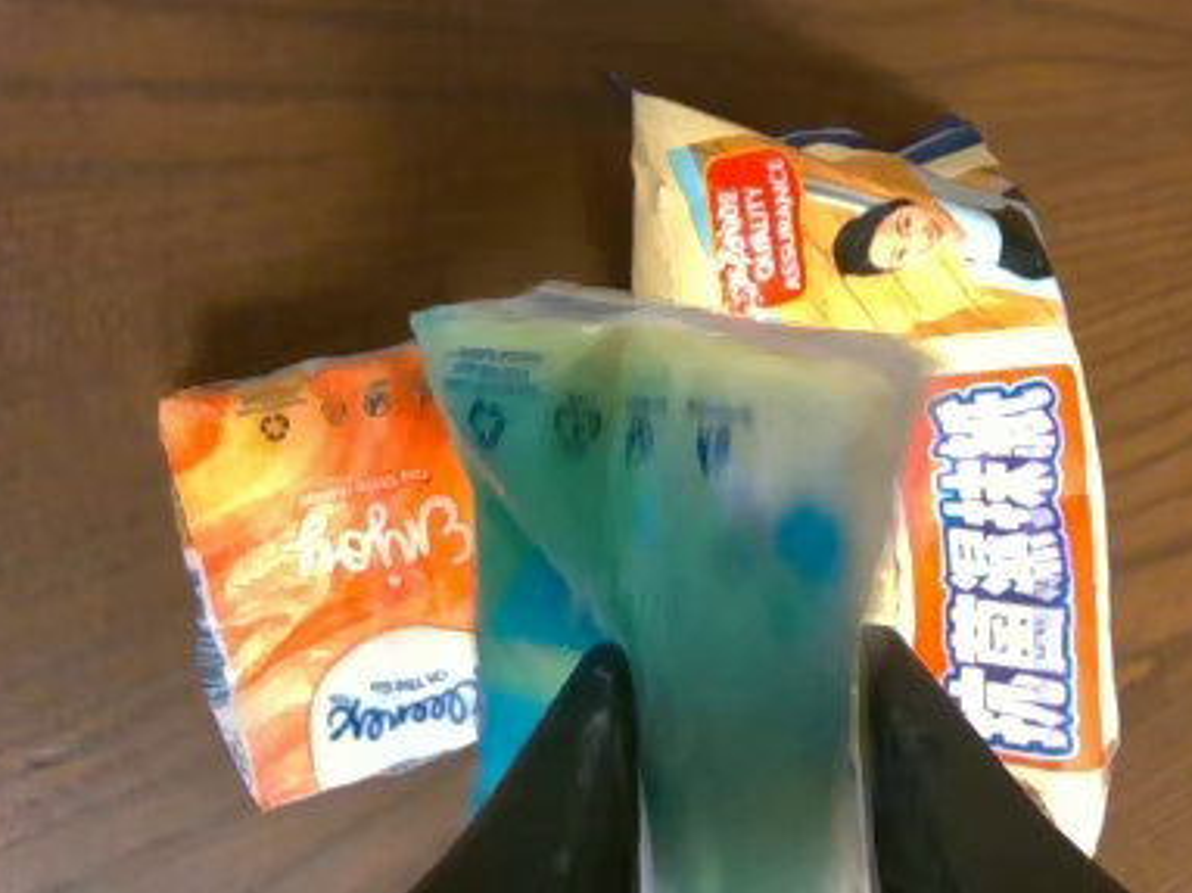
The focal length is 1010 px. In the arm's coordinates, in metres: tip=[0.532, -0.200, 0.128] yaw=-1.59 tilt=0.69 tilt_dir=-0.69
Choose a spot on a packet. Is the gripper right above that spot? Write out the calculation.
Packet: pixel (319, 483)
Spot straight below the gripper: (460, 584)
Gap right in the picture ≈ -0.026 m
Gap up in the picture ≈ 0.018 m
Picture right, in the arm's axes = (cos(yaw), sin(yaw)) = (cos(-1.59), sin(-1.59)) = (-0.019, -1.000)
Picture up, in the arm's axes = (-sin(yaw), cos(yaw)) = (1.000, -0.019)
Move = gap right × picture right + gap up × picture up = -0.026 × (-0.019, -1.000) + 0.018 × (1.000, -0.019) = (0.018, 0.026) m
Target = tip + move = (0.532, -0.200) + (0.018, 0.026) = (0.550, -0.174) m
Distance to move = √(0.018² + 0.026²) = 0.032 m
Lined up (within 0.02 m)? 0.032 ≥ 0.02, so no
